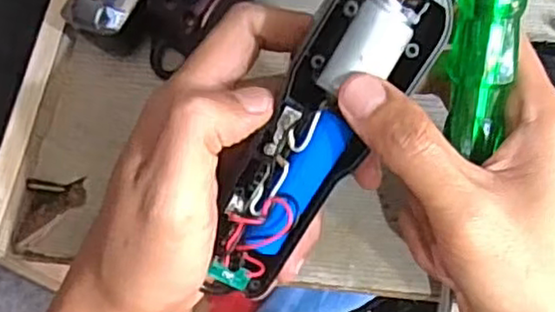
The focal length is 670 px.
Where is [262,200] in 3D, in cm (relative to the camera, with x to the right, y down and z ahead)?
(-0.5, 1.8, 27.6)

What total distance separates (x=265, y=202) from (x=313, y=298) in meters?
0.302

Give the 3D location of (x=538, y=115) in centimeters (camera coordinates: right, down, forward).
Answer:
(10.0, -1.6, 24.8)

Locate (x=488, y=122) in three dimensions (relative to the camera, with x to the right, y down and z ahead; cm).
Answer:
(8.4, -1.4, 26.0)

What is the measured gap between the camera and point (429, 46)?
25.8cm

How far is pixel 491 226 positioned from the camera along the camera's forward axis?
0.755 ft

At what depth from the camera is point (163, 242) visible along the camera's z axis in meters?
0.253

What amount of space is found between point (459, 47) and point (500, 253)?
82 mm

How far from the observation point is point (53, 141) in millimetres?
374

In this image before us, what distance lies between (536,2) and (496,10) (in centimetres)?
12.7

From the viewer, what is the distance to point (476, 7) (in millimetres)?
251

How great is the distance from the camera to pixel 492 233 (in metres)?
0.230

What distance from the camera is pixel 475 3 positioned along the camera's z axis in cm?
25.1

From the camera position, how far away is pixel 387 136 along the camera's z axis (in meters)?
0.241

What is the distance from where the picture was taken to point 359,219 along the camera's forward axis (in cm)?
32.5
